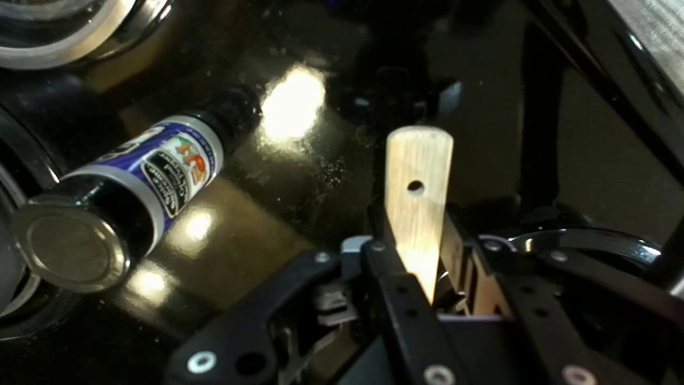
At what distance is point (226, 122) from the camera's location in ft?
0.79

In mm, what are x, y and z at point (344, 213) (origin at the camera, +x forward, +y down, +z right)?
(265, 14, 0)

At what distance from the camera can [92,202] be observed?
0.475 ft

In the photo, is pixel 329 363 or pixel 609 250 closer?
pixel 609 250

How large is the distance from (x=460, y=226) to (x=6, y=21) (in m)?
0.25

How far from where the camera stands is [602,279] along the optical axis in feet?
0.36

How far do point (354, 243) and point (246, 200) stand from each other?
14.5cm

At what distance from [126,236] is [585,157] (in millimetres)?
250

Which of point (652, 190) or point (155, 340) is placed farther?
point (155, 340)

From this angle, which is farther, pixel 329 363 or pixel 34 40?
pixel 329 363

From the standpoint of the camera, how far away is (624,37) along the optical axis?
20.4 cm

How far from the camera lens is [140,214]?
157 millimetres

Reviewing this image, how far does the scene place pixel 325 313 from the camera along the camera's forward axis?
119 millimetres

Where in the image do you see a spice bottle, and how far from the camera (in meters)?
(171, 170), 0.184 meters

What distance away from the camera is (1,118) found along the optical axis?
23.8cm

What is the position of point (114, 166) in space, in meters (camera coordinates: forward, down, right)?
(0.164, -0.011, -0.096)

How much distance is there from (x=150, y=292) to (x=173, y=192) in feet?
0.54

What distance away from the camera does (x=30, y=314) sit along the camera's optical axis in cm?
32.0
